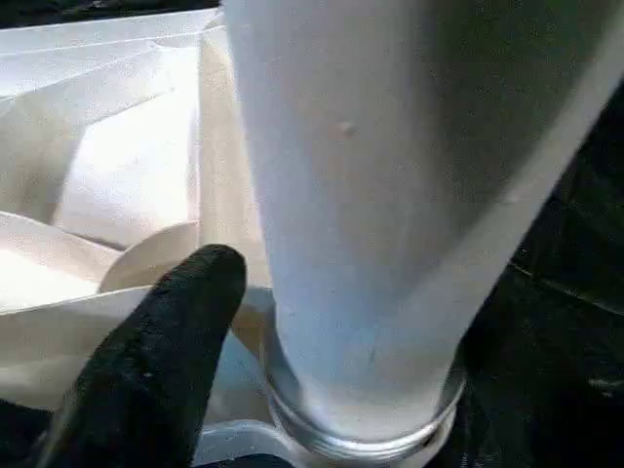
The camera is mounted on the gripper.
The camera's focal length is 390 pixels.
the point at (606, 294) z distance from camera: 128 mm
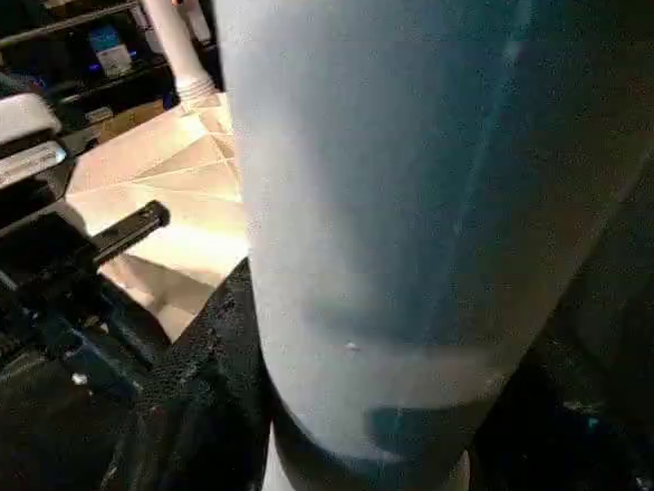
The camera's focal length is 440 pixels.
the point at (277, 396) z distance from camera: 73 mm
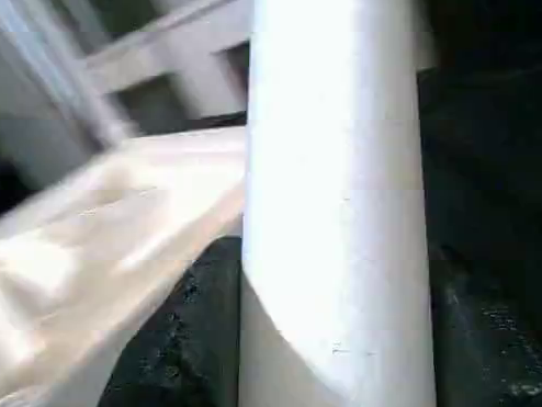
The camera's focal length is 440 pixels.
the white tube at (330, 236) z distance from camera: 80 mm
